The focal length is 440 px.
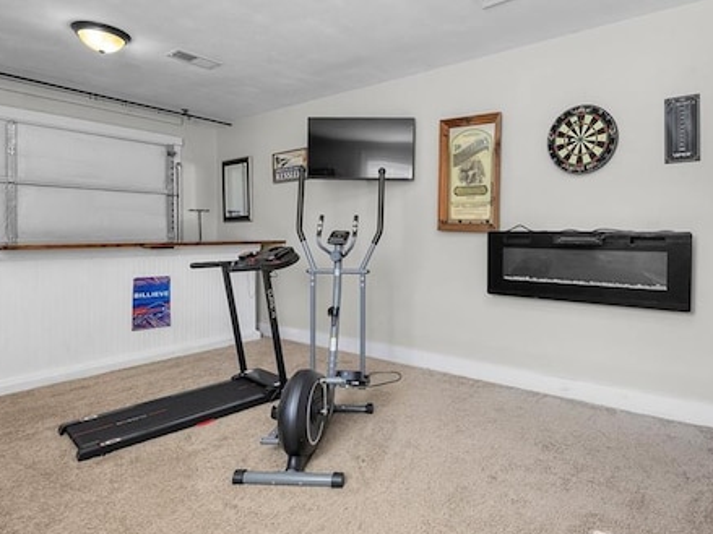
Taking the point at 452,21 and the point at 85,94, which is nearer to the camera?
the point at 452,21

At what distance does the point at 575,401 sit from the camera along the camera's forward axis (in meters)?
2.88

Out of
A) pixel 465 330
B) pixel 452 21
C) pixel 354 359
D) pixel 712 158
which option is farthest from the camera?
pixel 354 359

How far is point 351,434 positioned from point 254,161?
362 cm

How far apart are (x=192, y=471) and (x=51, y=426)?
1198 mm

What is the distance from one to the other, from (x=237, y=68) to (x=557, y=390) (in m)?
3.58

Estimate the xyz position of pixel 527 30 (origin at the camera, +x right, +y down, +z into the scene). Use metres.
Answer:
(1.16, -1.61, 2.78)

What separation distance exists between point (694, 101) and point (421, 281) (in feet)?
7.57

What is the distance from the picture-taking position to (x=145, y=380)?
12.3 ft

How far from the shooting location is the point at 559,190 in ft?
9.56

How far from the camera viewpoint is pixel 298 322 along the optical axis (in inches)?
193

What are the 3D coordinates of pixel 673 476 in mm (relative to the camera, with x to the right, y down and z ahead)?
(1486, 980, 1942)

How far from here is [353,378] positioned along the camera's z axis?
297 centimetres

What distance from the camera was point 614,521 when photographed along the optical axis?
1.68m

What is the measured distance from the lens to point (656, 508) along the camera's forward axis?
1.73m

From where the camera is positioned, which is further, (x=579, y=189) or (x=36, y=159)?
(x=36, y=159)

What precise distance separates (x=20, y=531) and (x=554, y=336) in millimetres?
2910

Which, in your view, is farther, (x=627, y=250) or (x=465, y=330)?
(x=465, y=330)

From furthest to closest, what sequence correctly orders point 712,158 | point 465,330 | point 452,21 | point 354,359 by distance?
1. point 354,359
2. point 465,330
3. point 452,21
4. point 712,158

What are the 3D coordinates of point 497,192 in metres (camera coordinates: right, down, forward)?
(1.08, -0.57, 3.20)

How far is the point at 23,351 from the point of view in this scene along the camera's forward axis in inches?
145

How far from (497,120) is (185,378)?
10.3ft

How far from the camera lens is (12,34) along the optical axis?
3.37 m
